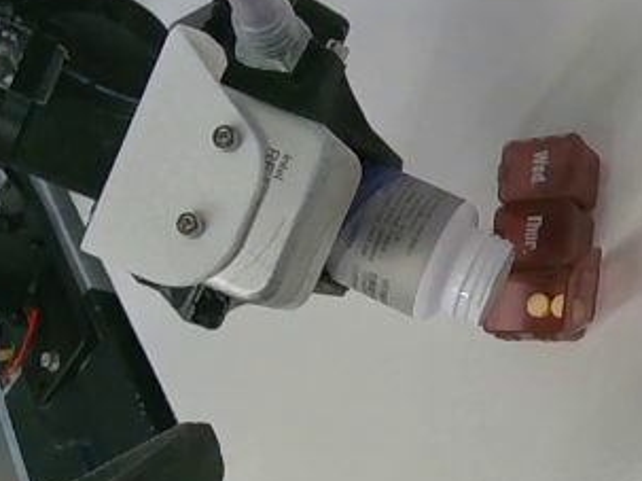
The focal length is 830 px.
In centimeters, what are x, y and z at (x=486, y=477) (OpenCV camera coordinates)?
(7.1, 10.3, 34.5)

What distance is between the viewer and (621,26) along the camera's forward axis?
0.36 m

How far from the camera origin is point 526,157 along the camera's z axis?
13.84 inches

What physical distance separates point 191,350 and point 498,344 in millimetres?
217

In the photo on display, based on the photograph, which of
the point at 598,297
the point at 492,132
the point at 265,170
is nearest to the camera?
the point at 265,170

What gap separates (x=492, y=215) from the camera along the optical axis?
38.3 centimetres

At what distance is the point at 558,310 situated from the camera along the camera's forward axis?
0.32 meters

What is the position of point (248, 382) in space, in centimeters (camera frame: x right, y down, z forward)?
(-3.9, 7.9, 46.8)

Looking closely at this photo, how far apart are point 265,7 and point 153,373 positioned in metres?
0.40

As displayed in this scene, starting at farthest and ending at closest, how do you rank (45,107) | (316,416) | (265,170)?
(316,416) > (45,107) > (265,170)

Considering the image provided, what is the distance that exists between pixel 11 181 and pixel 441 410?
0.46 meters

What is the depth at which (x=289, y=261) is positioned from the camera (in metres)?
0.19

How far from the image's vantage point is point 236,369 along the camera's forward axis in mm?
478

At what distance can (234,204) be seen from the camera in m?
0.18

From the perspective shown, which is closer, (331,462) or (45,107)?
(45,107)

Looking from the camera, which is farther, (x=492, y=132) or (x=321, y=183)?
(x=492, y=132)

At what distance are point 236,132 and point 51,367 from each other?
459 millimetres

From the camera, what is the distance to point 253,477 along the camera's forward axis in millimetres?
445

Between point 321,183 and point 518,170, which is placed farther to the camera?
point 518,170

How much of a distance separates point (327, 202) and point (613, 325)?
0.18m

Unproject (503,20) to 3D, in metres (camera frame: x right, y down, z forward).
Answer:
(0.090, -0.107, 0.412)

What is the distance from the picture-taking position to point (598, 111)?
359 millimetres

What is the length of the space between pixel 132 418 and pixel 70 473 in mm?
68
